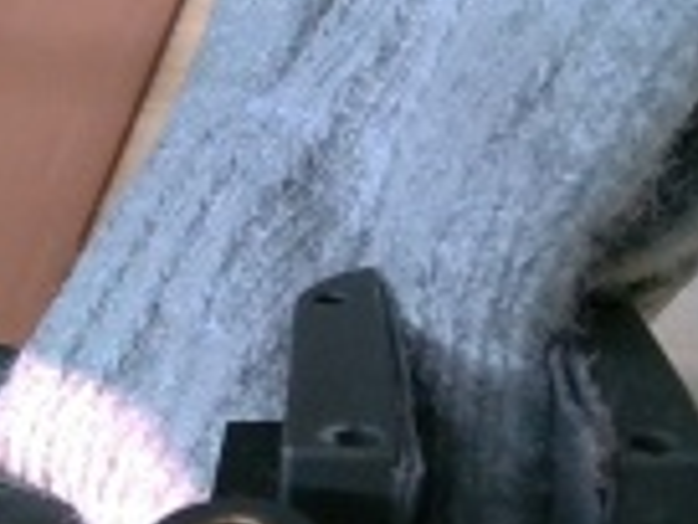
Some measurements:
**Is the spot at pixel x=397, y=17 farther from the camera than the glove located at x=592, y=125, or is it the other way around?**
the spot at pixel x=397, y=17

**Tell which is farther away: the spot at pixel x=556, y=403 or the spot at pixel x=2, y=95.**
the spot at pixel x=2, y=95

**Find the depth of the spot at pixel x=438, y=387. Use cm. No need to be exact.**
~9 centimeters

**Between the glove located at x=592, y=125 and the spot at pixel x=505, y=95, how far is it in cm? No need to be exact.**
~1 centimeter

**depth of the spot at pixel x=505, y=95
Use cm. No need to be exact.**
~10 centimeters

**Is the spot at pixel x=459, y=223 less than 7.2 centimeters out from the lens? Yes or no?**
no

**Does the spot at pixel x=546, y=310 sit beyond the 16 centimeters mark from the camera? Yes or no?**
no

